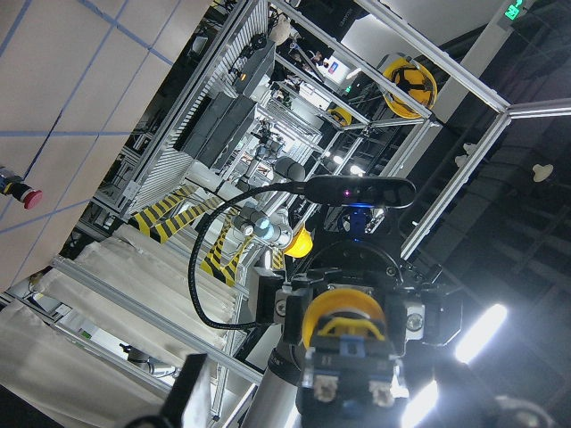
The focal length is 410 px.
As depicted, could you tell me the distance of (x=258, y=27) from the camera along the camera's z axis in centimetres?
208.1

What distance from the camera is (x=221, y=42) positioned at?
1.724 meters

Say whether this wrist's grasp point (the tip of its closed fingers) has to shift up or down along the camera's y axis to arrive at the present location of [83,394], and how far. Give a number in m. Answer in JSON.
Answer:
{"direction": "down", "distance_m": 0.834}

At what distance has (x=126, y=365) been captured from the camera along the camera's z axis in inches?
91.08

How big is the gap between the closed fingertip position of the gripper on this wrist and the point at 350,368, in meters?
0.017

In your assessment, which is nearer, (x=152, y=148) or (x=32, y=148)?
(x=32, y=148)

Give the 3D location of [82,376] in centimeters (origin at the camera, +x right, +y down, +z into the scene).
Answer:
(-103.7, 81.4, 208.6)

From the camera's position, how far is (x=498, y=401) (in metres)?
0.111

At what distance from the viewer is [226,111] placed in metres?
2.122

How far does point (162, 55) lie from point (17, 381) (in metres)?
1.748

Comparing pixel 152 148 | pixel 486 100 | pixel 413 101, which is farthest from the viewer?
pixel 152 148

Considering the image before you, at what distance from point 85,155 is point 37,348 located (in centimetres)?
148.7

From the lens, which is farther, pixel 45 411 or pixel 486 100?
pixel 45 411

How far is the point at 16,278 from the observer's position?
1103 mm

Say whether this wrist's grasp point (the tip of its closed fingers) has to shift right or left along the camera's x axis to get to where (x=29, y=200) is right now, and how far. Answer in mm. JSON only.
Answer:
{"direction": "left", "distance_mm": 454}

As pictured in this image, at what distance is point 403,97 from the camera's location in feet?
5.652

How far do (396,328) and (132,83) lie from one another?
3.254ft

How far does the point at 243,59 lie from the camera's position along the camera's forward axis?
2185 mm

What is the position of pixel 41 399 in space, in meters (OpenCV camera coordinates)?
(-1.171, 0.872, 1.957)

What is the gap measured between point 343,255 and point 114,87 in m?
0.819

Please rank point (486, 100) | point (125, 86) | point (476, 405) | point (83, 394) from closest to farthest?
point (476, 405), point (125, 86), point (486, 100), point (83, 394)

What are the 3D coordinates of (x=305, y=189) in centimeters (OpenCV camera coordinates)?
(1.4, -2.1, 33.6)

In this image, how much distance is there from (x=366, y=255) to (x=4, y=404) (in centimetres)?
165.7

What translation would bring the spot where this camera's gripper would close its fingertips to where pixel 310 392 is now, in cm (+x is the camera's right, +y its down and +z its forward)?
(-0.3, 1.3, 0.4)

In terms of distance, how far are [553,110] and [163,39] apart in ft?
3.521

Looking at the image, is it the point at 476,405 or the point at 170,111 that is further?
the point at 170,111

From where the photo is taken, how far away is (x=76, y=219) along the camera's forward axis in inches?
50.32
